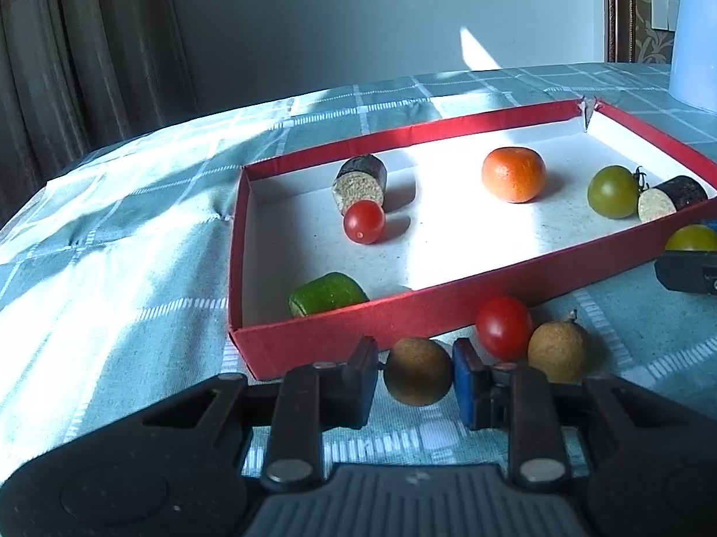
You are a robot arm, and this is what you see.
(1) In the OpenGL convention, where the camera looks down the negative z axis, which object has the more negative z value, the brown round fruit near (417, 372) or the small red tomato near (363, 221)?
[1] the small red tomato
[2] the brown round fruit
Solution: [1] the small red tomato
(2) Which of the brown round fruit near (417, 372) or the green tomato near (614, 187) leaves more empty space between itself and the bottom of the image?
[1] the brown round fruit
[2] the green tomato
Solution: [2] the green tomato
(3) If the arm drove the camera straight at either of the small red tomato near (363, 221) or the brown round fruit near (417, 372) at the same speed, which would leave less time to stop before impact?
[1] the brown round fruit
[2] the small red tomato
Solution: [1] the brown round fruit
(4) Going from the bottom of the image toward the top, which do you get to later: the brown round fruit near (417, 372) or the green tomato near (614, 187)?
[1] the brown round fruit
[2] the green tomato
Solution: [2] the green tomato
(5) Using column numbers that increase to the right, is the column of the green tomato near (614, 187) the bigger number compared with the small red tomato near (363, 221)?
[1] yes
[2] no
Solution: [1] yes
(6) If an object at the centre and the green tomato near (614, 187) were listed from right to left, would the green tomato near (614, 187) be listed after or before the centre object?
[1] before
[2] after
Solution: [1] before
